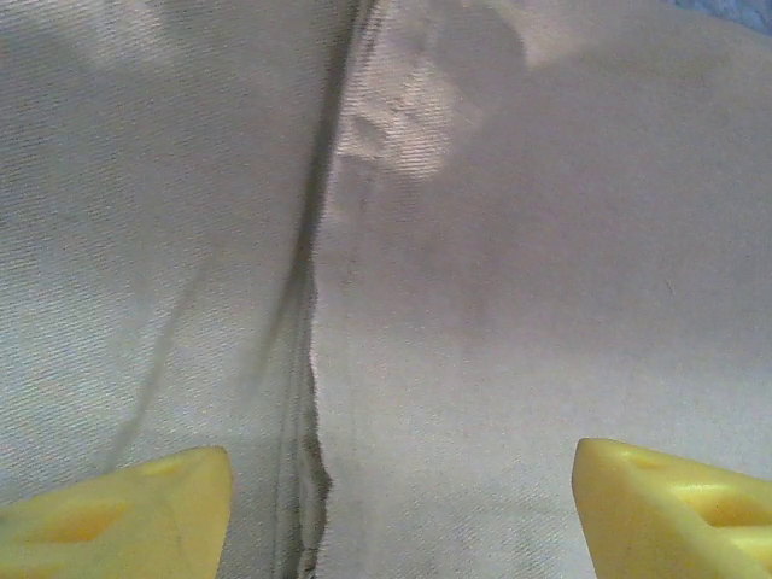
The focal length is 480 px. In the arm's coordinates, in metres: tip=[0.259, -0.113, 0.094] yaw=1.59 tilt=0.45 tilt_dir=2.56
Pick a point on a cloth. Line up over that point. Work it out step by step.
Cloth: pixel (506, 300)
Where the gripper would land: (340, 370)
Offset right in the picture ≈ 0.064 m
Offset up in the picture ≈ 0.023 m
Picture right, in the arm's axes = (cos(yaw), sin(yaw)) = (cos(1.59), sin(1.59)) = (-0.019, 1.000)
Picture up, in the arm's axes = (-sin(yaw), cos(yaw)) = (-1.000, -0.019)
Move = offset right × picture right + offset up × picture up = 0.064 × (-0.019, 1.000) + 0.023 × (-1.000, -0.019) = (-0.024, 0.064) m
Goal = tip + move = (0.259, -0.113) + (-0.024, 0.064) = (0.235, -0.049) m
Distance to move = √((-0.024)² + 0.064²) = 0.068 m
Lined up before the move (within 0.02 m)? 0.068 ≥ 0.02, so no
